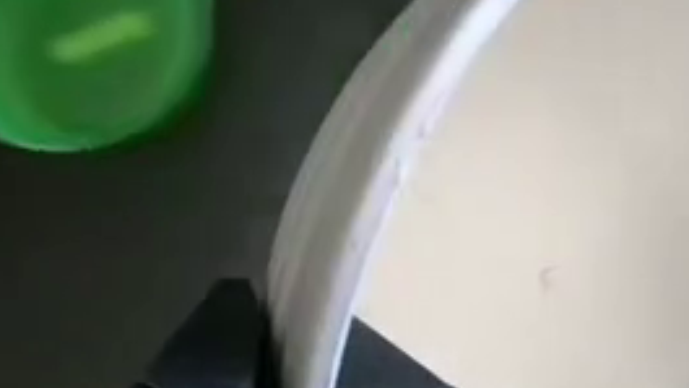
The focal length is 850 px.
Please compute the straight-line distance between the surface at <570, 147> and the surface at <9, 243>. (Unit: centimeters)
31.4
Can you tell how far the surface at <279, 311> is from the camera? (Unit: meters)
0.092
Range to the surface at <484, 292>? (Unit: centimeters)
14.2
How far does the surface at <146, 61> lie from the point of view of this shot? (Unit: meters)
0.384
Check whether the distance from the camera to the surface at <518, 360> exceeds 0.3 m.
Nope.
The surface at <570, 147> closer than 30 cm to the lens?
Yep.
